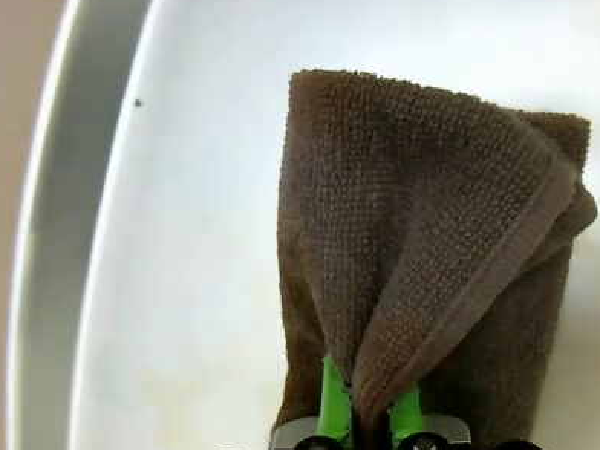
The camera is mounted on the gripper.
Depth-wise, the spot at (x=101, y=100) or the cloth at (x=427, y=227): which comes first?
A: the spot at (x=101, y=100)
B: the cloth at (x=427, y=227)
B
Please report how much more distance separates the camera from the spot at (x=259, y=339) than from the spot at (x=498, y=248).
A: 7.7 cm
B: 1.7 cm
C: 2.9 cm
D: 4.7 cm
A
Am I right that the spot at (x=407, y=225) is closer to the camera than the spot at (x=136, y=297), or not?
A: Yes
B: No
A
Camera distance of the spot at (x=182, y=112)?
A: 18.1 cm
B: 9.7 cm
A
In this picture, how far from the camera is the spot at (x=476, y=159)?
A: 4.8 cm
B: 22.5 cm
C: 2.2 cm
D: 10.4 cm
D
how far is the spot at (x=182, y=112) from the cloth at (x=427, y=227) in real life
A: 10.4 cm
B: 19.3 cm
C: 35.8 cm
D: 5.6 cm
A
